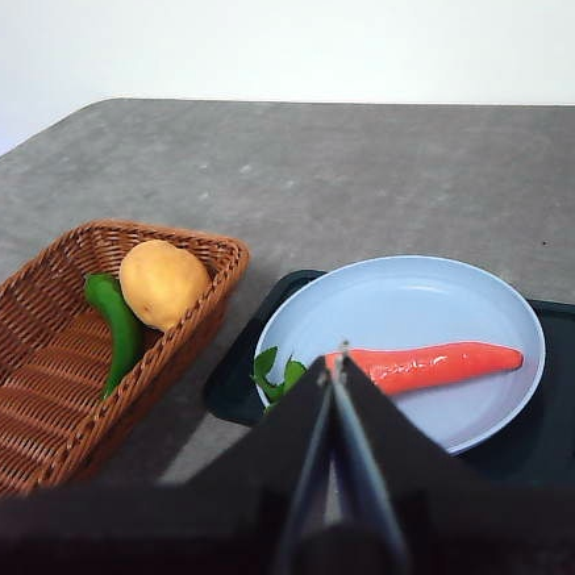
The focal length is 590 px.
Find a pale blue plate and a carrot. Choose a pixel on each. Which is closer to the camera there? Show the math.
Pale blue plate: pixel (428, 287), depth ≈ 47.3 cm
Carrot: pixel (428, 365), depth ≈ 38.8 cm
Depths: 38.8 < 47.3
Closer: carrot
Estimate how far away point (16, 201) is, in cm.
74.8
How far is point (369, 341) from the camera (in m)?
0.444
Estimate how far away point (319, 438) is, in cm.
10.0
